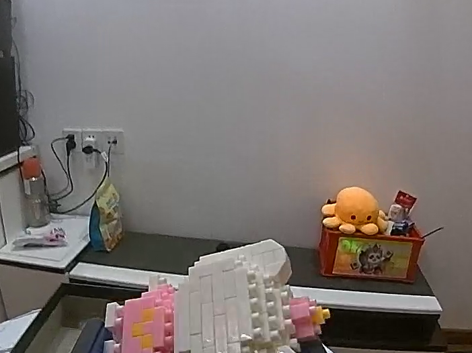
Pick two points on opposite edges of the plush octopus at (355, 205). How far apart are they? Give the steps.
Physical size ~ 14.1 cm
Opposite edges: (353, 233), (357, 187)
Size in the image = sqrt((357 - 353)**2 + (233 - 187)**2) = 46 px
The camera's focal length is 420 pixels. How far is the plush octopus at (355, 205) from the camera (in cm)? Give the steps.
Depth = focal length * physical size / size in the image = 420 * 14.1 / 46 = 128.7 cm
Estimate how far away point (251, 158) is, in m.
1.403
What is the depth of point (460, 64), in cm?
113.0
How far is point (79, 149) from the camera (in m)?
1.490
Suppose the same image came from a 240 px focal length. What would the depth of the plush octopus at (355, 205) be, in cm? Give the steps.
Depth = focal length * physical size / size in the image = 240 * 14.1 / 46 = 73.6 cm
